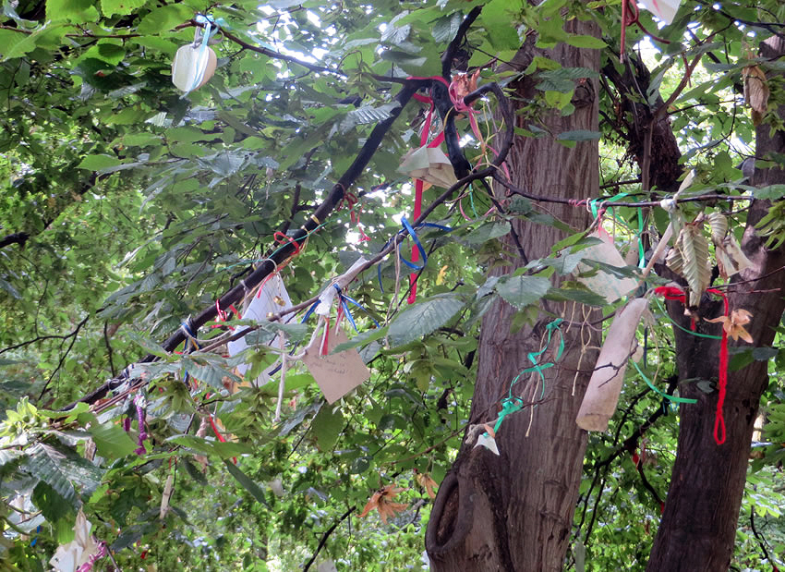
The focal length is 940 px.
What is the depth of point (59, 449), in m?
0.870
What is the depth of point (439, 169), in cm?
107.3
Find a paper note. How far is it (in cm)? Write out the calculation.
Position in the image: (260, 314)
Edges: (247, 380), (277, 274)
Size in the image = sqrt((277 - 247)**2 + (380 - 274)**2) = 110 px
Real size ~ 13.0 cm
Distance from the camera = focal length * real size / size in the image = 940 * 13.0 / 110 = 111.1 cm
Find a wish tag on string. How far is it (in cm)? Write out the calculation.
Position in the image: (610, 368)
Edges: (588, 430), (636, 298)
Size in the image = sqrt((636 - 588)**2 + (430 - 298)**2) = 140 px
Real size ~ 12.6 cm
Distance from the camera = focal length * real size / size in the image = 940 * 12.6 / 140 = 84.6 cm
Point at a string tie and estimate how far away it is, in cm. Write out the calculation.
Position in the image: (722, 355)
Edges: (682, 290), (724, 442)
Size in the image = sqrt((724 - 682)**2 + (442 - 290)**2) = 158 px
Real size ~ 14.5 cm
Distance from the camera = focal length * real size / size in the image = 940 * 14.5 / 158 = 86.3 cm
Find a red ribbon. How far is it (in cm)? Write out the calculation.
Position in the image: (419, 181)
Edges: (410, 303), (434, 76)
Size in the image = sqrt((434 - 410)**2 + (303 - 76)**2) = 228 px
Real size ~ 29.8 cm
Distance from the camera = focal length * real size / size in the image = 940 * 29.8 / 228 = 122.9 cm
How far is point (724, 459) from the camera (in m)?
1.570
